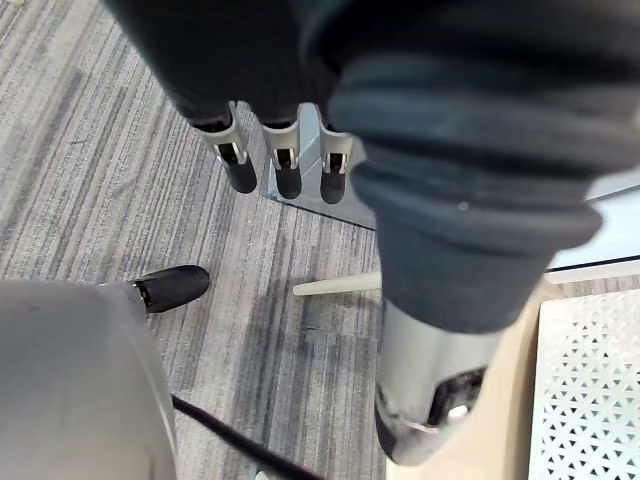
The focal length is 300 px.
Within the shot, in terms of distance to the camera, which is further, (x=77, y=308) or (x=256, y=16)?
(x=77, y=308)

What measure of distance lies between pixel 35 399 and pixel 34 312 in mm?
49

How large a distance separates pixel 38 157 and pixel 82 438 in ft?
1.97

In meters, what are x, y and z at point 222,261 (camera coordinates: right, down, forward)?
(-0.212, 0.025, 0.615)

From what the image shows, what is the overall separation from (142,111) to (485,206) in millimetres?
714

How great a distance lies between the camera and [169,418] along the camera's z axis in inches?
6.47

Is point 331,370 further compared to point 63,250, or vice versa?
point 331,370

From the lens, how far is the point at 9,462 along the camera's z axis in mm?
100

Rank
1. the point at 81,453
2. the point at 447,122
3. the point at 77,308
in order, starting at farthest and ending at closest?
the point at 77,308 > the point at 81,453 > the point at 447,122

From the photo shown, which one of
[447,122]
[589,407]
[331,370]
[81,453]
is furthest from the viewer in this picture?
[331,370]

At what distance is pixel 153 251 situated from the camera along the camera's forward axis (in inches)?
22.28

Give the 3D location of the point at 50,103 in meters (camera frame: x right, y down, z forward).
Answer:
(-0.485, -0.256, 0.530)

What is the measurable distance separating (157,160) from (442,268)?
2.175 ft

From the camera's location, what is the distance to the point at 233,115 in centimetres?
10.6

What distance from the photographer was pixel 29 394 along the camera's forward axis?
117 millimetres

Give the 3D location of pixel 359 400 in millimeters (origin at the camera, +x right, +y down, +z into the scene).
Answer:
(76, 352, 707)

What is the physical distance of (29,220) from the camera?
1.621ft

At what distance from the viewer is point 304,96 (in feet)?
0.20

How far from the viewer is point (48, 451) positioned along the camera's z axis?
0.11m

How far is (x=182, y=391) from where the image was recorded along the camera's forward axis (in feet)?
1.78

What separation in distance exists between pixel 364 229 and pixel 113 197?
54.0 centimetres

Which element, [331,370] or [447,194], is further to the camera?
[331,370]

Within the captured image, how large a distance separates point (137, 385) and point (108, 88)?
639 millimetres
